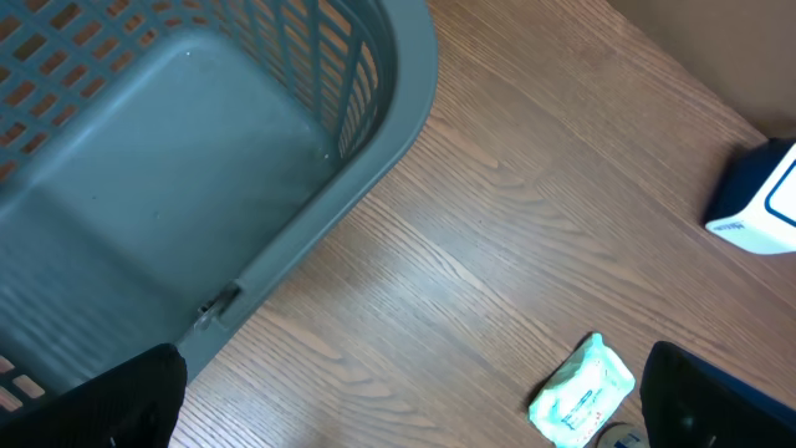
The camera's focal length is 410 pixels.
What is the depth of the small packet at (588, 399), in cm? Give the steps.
Physical size ~ 7.3 cm
Edges: (557, 371), (608, 417)
Size in the image = sqrt((608 - 557)**2 + (417 - 371)**2) = 69 px
Depth = focal length * physical size / size in the image = 410 * 7.3 / 69 = 43.4 cm
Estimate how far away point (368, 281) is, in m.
0.455
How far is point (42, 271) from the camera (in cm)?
41.2
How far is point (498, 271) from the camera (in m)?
0.471
